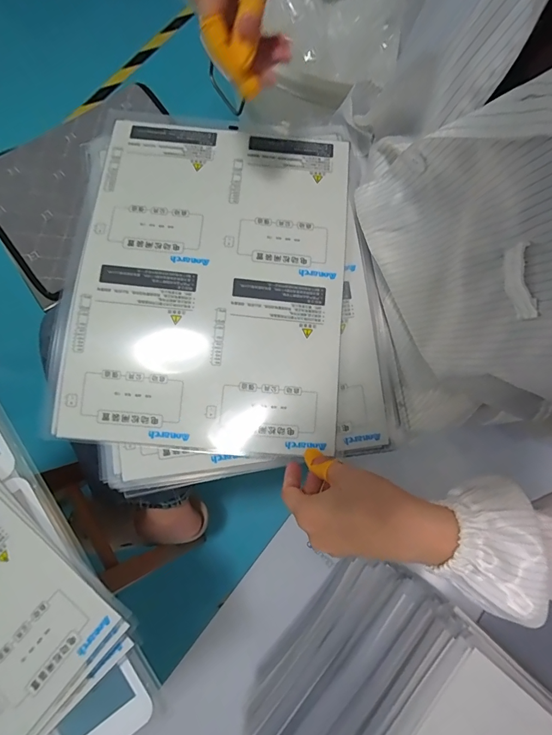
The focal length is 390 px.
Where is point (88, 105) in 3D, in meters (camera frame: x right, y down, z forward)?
(-0.574, -0.800, 1.201)

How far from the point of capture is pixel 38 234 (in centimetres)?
61.2

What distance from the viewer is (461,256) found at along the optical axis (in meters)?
0.28

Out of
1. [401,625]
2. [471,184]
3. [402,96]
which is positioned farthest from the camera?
[401,625]

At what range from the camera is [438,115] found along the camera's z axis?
26.9 centimetres

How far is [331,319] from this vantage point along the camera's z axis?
16.44 inches

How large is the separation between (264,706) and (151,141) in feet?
3.13

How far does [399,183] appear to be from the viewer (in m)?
0.35

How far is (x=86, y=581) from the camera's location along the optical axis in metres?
0.38

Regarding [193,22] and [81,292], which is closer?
[81,292]

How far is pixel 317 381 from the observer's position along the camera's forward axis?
15.76 inches

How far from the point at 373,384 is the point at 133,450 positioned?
25.6cm

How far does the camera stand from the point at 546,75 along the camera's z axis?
0.18m

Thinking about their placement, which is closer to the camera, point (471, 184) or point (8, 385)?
point (471, 184)

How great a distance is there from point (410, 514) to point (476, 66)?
28.3 cm

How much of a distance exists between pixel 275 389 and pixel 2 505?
304 millimetres

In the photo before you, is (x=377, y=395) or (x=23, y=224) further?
(x=23, y=224)

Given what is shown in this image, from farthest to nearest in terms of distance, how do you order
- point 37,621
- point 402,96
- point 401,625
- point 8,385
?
point 8,385 > point 401,625 > point 37,621 > point 402,96

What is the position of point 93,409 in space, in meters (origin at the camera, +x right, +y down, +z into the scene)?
(-0.181, 0.042, 0.386)

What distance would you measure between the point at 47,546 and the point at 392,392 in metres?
0.39

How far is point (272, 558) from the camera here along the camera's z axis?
1.10 meters

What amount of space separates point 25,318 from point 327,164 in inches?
41.83

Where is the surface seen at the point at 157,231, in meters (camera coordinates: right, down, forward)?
(-0.128, -0.147, 0.423)
